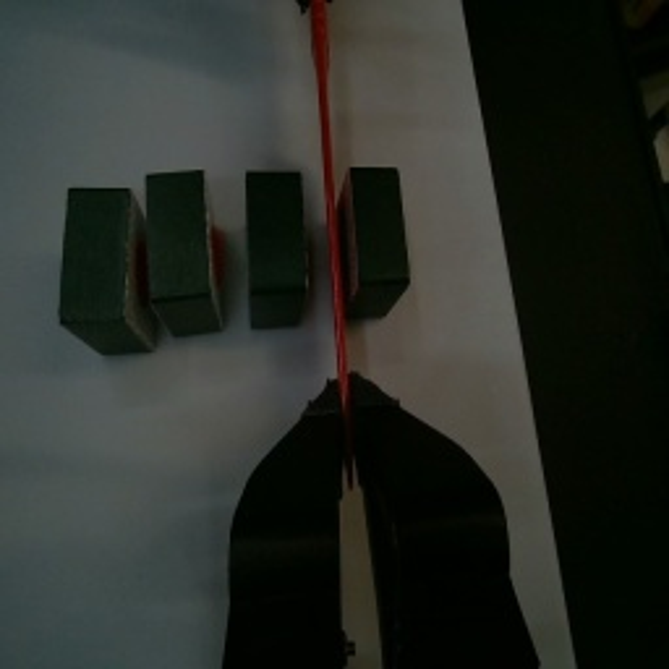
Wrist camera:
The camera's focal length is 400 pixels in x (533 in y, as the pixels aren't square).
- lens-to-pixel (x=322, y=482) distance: 8.2 cm.
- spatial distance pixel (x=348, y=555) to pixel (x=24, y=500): 11.6 cm.
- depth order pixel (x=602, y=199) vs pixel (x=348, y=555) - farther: Pixel (x=602, y=199).
